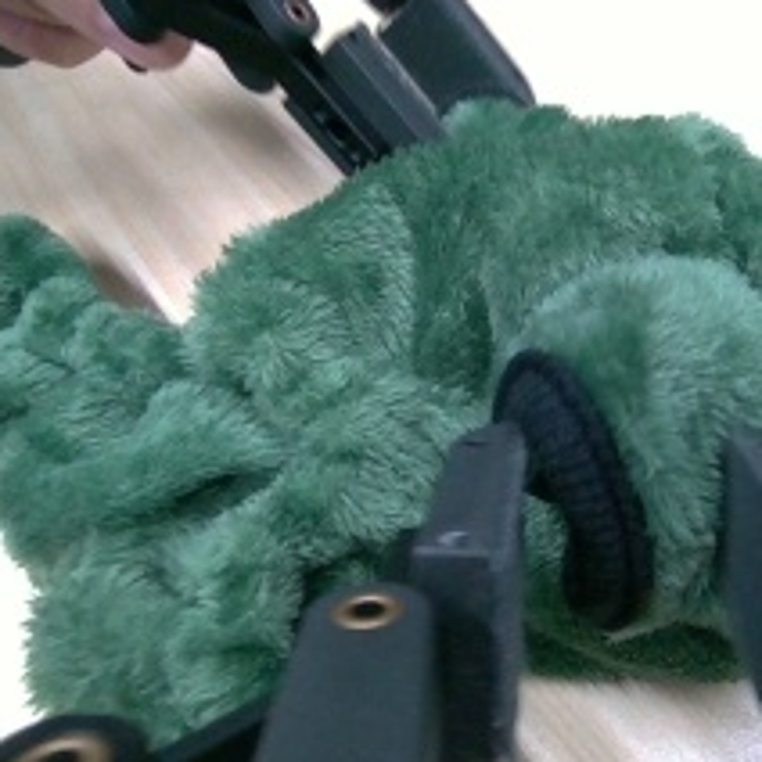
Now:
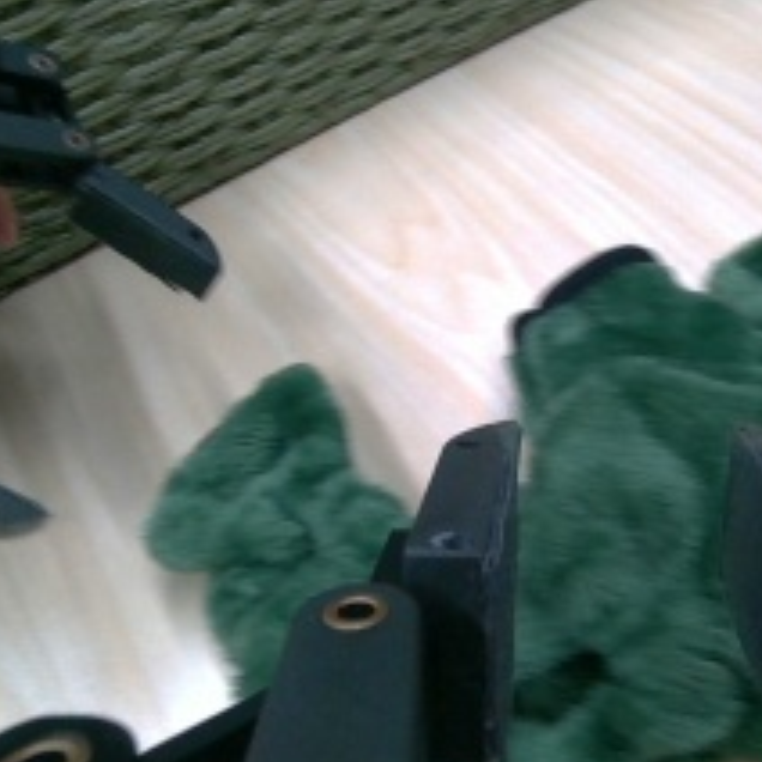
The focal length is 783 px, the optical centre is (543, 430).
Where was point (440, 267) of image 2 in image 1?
hidden
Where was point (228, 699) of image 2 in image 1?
hidden
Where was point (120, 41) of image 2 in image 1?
out of view
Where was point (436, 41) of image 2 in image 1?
out of view
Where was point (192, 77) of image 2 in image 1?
out of view
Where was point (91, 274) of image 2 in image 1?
out of view
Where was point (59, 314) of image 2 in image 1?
out of view
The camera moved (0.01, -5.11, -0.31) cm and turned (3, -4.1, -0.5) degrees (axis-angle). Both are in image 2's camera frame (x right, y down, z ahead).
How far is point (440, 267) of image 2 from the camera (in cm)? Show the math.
In image 1: hidden, so can't triangulate
Depth by eye ≈ 27.5 cm
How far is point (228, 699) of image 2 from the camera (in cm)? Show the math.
In image 1: hidden, so can't triangulate
Depth by eye ≈ 20.0 cm
